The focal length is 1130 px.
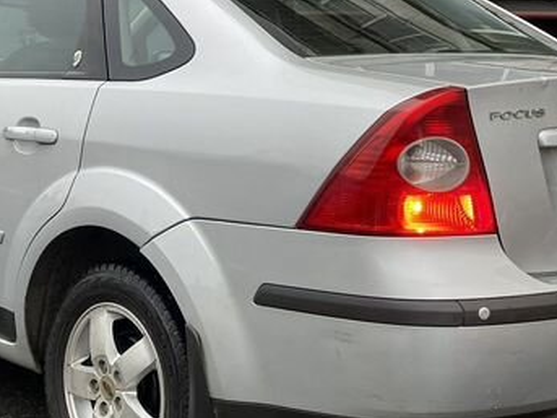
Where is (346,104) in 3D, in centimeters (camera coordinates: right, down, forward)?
(15, -23, 255)

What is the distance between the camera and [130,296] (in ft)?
9.69

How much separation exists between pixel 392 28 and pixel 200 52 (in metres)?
0.65

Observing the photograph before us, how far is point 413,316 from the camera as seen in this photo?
2.44m

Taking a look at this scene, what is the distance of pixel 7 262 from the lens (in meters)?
3.34

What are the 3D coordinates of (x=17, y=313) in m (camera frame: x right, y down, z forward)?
(-0.78, 0.31, 3.35)

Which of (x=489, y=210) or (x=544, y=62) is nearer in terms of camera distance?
(x=489, y=210)

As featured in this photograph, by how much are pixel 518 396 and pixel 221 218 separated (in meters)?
0.80

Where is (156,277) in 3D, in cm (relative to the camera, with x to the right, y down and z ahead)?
(-32, 18, 295)

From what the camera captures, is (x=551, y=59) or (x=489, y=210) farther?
(x=551, y=59)

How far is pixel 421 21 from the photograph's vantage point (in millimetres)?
3422

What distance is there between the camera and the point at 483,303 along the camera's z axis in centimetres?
248

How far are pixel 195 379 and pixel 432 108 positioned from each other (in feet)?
2.89

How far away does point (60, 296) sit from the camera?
332 centimetres

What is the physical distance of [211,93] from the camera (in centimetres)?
282

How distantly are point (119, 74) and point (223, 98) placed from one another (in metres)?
0.47

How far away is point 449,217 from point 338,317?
0.33 meters

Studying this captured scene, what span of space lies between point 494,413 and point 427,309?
308 millimetres

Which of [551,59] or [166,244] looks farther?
[551,59]

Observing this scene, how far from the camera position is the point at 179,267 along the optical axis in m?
2.76

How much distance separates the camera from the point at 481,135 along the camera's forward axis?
254cm
